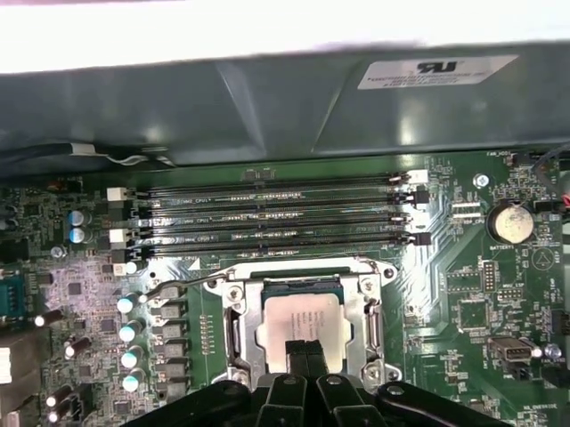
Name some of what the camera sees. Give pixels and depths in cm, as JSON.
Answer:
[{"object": "coin battery", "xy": [508, 221], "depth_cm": 18.3}, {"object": "cpu", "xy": [303, 313], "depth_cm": 18.1}, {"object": "case wall", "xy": [267, 98], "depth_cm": 9.1}, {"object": "green motherboard", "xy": [464, 302], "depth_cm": 19.0}]

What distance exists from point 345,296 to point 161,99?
131 mm

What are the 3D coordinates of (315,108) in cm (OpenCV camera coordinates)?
(0.9, -3.1, 10.2)

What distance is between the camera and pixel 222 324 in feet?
0.620

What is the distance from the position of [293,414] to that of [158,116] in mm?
91

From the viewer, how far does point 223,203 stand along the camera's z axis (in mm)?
187

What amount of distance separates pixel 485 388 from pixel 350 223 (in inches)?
4.62

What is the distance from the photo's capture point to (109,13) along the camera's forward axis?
0.126 feet

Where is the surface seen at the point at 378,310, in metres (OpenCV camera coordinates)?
(0.049, 0.048, 0.183)

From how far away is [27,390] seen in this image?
0.180 meters

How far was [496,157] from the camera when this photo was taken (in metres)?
0.188

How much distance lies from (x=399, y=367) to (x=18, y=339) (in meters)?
0.193

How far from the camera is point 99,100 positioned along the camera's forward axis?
90 mm

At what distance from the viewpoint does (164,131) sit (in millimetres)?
125

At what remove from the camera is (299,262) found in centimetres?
18.7

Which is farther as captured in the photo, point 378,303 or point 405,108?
point 378,303

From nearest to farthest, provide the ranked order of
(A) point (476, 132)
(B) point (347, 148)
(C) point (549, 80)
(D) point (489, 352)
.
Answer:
(C) point (549, 80) < (A) point (476, 132) < (B) point (347, 148) < (D) point (489, 352)

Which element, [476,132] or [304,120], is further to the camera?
[476,132]
